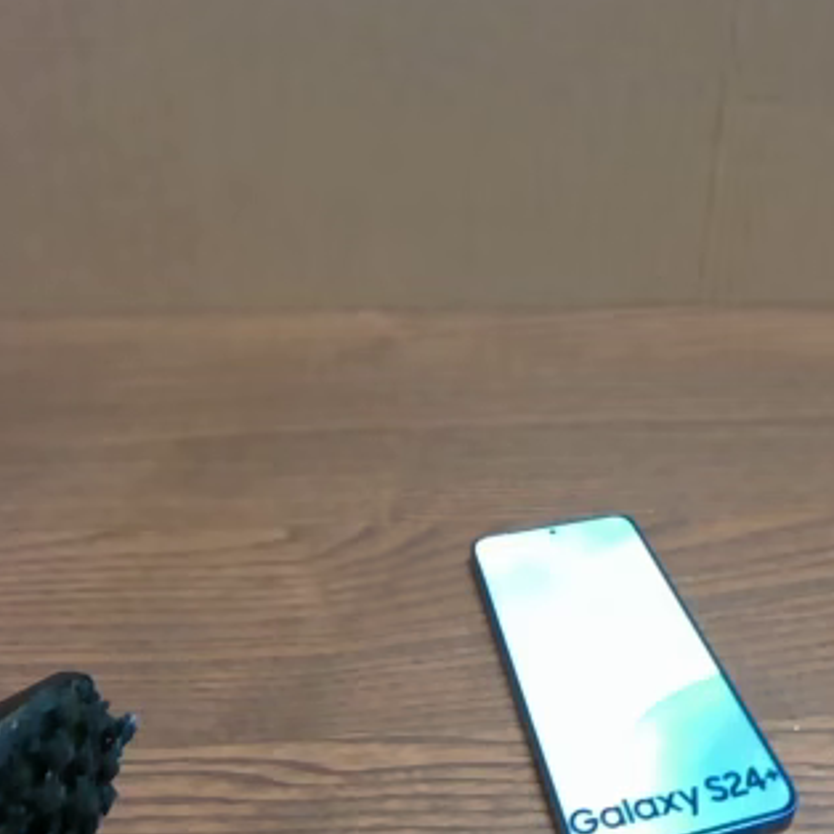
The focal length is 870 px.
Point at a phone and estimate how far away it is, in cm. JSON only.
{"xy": [667, 784], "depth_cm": 27.1}
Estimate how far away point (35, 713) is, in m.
0.08
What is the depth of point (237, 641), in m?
0.34
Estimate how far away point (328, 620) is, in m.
0.34
